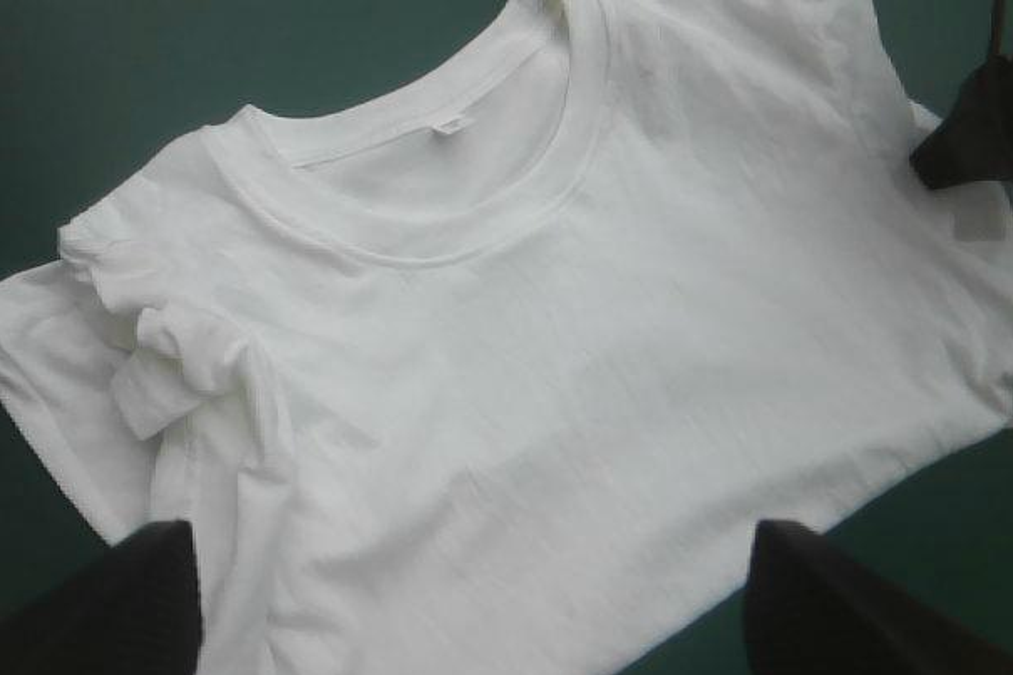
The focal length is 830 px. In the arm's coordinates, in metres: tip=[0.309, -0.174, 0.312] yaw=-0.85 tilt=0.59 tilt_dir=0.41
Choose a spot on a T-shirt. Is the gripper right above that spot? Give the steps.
T-shirt: at (473, 352)
Going straight down, the gripper lands at: (372, 545)
Gap right in the image ≈ 0.045 m
Gap up in the image ≈ 0.080 m
Image right, in the arm's axes = (cos(yaw), sin(yaw)) = (cos(-0.85), sin(-0.85)) = (0.660, -0.751)
Image up, in the arm's axes = (-sin(yaw), cos(yaw)) = (0.751, 0.660)
Move = gap right × image right + gap up × image up = 0.045 × (0.660, -0.751) + 0.080 × (0.751, 0.660) = (0.090, 0.019) m
Goal = tip + move = (0.309, -0.174) + (0.090, 0.019) = (0.399, -0.155) m
Distance to move = √(0.090² + 0.019²) = 0.092 m
Lined up (within 0.02 m)? 0.092 ≥ 0.02, so no
